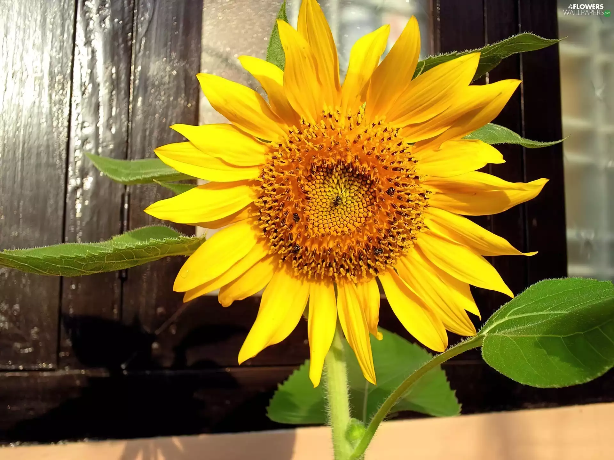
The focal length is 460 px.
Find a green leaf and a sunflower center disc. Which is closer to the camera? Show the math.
Green leaf: at (365, 393), depth: about 27.7 cm
Sunflower center disc: at (340, 198), depth: about 20.8 cm
Compare the depths: 20.8 < 27.7
Closer: sunflower center disc
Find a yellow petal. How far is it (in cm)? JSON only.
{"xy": [485, 200], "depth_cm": 19.5}
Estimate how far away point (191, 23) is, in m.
0.377
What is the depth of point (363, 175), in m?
0.209
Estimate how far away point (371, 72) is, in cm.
18.1
